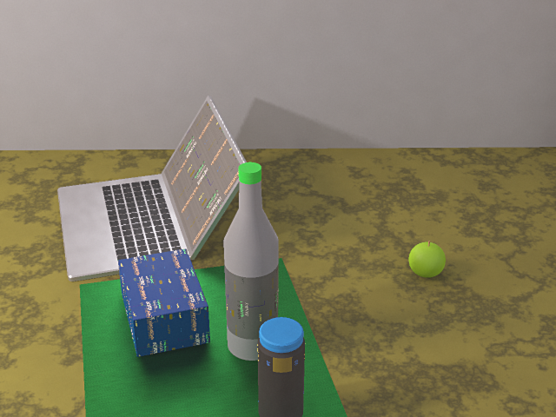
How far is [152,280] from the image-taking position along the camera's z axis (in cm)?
126.5

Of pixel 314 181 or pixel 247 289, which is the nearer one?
pixel 247 289

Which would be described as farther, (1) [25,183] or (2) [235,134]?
(2) [235,134]

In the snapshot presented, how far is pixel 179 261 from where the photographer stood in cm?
130.8

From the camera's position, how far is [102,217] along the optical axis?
5.013 ft

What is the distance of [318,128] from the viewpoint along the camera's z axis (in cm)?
176.8

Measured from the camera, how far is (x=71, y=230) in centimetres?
149.0

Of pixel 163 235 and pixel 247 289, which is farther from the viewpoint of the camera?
pixel 163 235

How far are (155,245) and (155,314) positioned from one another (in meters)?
0.273

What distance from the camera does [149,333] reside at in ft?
3.950

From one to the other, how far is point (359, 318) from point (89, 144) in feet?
2.562

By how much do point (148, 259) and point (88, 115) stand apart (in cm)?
54.8

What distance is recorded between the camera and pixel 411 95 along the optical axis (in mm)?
1734

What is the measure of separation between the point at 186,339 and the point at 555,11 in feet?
3.258

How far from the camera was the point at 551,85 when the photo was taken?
1.727 metres

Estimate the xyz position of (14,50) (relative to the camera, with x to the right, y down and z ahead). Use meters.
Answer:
(-0.530, -0.317, 1.666)

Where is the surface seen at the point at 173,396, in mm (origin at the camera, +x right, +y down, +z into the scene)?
(-145, 261, 1151)
